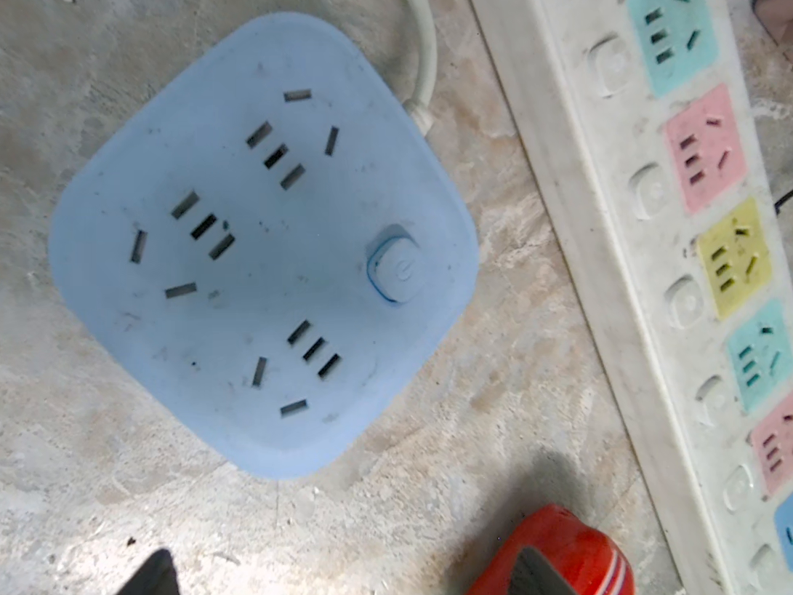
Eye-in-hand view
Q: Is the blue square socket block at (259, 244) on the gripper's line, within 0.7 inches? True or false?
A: false
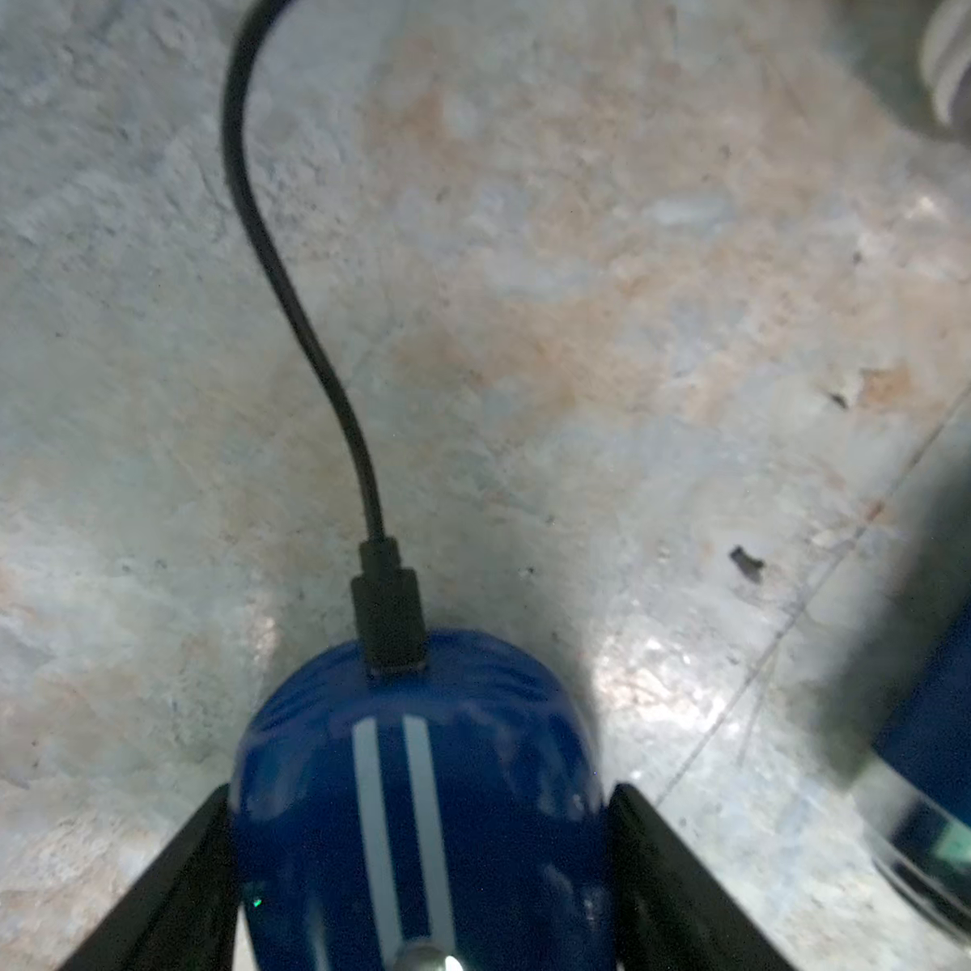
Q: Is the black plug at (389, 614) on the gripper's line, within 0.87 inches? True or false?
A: false
